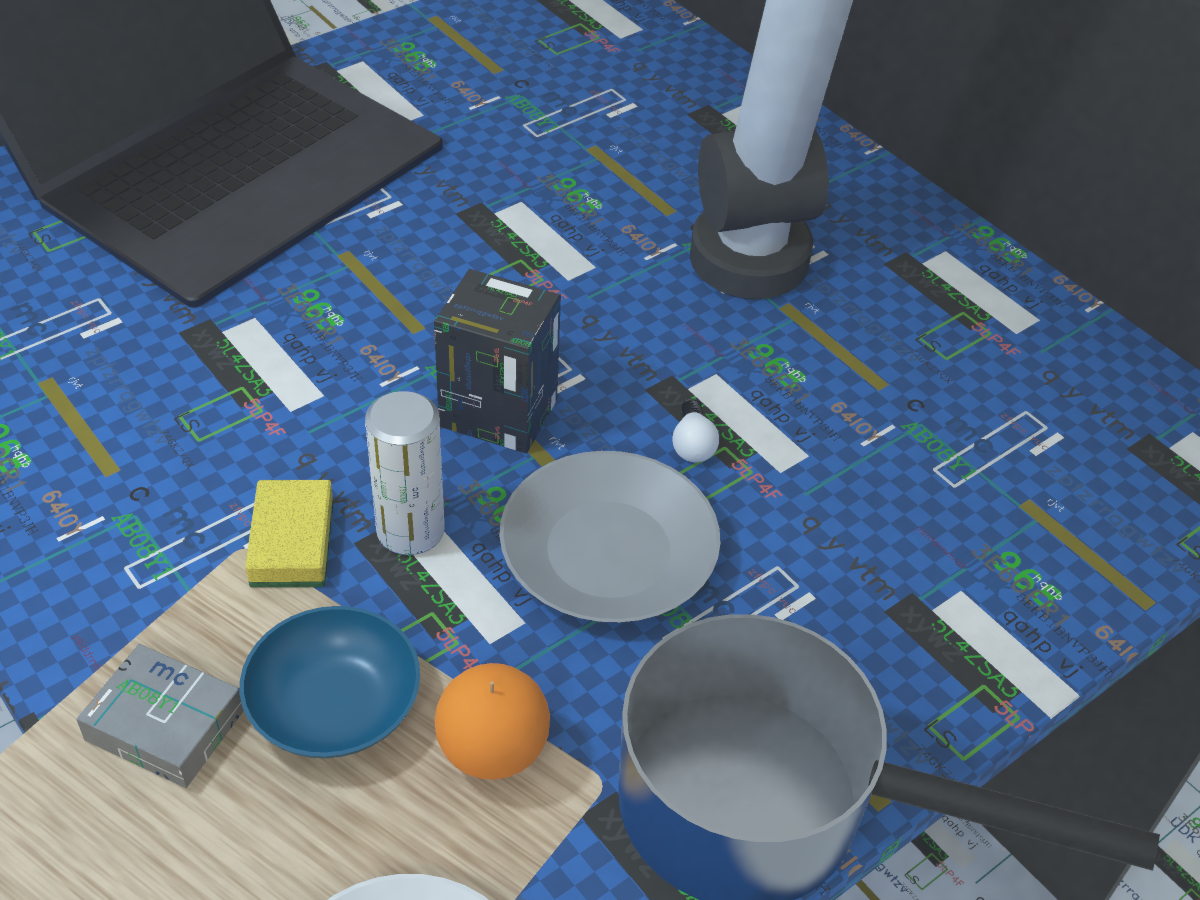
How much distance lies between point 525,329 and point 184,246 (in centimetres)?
39.9

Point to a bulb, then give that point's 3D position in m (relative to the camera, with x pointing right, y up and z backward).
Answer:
(695,434), at (0.077, 0.013, -1.214)

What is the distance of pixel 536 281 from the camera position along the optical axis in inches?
54.50

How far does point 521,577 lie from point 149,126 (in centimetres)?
67.3

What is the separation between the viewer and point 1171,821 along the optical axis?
1.975m

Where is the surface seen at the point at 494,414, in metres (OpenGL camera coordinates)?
(-0.086, 0.029, -1.218)

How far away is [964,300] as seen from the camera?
4.573 ft

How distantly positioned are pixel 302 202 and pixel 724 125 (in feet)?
1.465

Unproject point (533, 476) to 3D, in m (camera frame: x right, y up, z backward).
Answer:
(-0.053, -0.021, -1.191)

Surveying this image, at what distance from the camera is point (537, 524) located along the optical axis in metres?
1.177

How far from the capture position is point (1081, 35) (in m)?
1.289

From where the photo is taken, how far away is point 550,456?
123.8 centimetres

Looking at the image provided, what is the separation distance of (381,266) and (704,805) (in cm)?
61.5

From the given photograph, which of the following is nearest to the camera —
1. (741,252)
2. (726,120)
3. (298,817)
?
(298,817)

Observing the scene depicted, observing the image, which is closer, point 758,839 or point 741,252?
point 758,839

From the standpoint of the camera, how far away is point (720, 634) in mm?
1029

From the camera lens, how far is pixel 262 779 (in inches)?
40.36

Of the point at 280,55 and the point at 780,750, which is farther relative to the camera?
the point at 280,55

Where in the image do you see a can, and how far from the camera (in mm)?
(406, 471), 1086 mm
